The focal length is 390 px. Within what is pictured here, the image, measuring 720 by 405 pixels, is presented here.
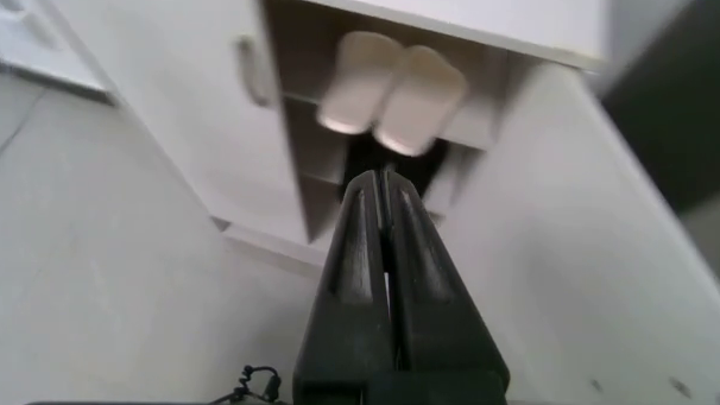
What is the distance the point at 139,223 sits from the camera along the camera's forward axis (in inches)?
41.50

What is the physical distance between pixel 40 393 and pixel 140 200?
522mm

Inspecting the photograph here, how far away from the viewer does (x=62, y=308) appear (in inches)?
38.66

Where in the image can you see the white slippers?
(392,96)

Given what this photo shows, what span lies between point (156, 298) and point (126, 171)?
40.0cm

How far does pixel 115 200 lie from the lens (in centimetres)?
108.5

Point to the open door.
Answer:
(568, 253)

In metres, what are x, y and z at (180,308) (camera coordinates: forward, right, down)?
(0.965, -0.456, 0.268)

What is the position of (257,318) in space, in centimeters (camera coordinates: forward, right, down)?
(95.3, -25.6, 28.9)

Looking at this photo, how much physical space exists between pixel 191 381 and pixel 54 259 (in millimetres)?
519

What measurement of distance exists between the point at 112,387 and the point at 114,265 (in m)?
0.301

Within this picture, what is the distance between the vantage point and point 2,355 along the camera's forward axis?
0.950 meters

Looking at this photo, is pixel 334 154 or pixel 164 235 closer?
pixel 334 154

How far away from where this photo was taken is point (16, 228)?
1066 mm

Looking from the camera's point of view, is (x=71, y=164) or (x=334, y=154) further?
(x=71, y=164)

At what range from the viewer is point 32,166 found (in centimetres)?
113.9

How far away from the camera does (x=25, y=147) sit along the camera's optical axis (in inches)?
45.63

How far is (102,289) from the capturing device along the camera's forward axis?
38.87 inches
